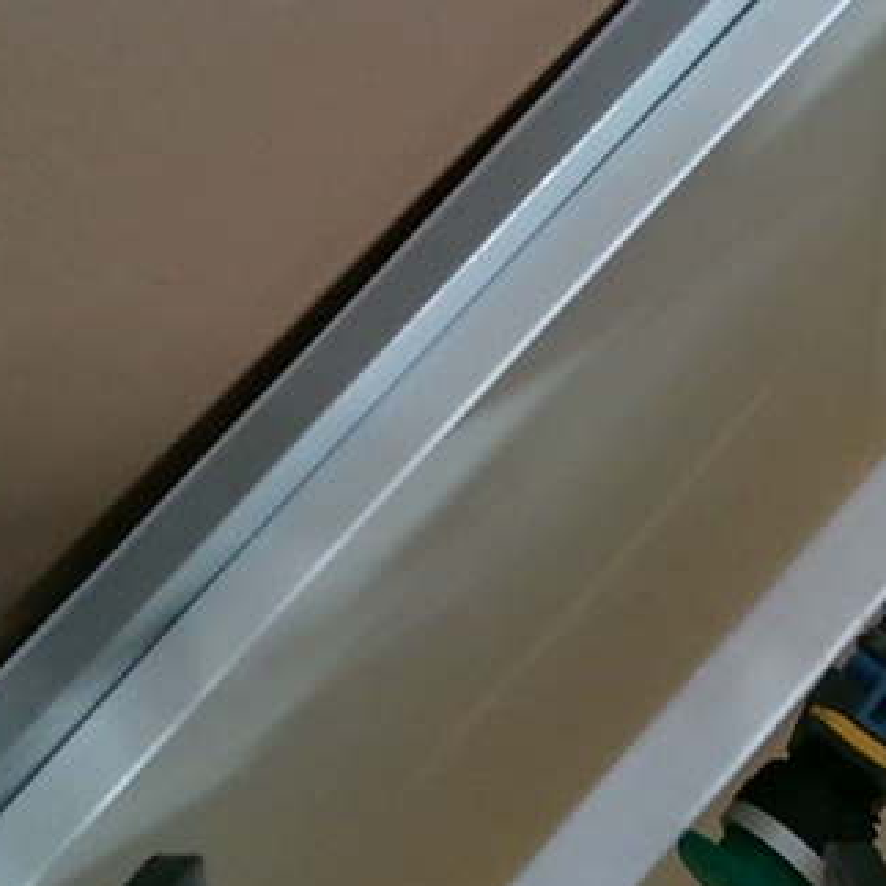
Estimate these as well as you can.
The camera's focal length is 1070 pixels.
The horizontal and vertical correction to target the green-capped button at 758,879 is 4.7cm right and 3.1cm down.
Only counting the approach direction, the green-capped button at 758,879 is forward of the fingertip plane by 6.2cm.
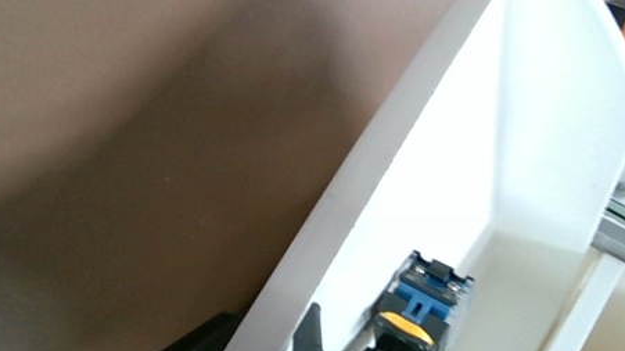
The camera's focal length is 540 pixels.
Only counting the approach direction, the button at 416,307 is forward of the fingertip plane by 7.5cm.
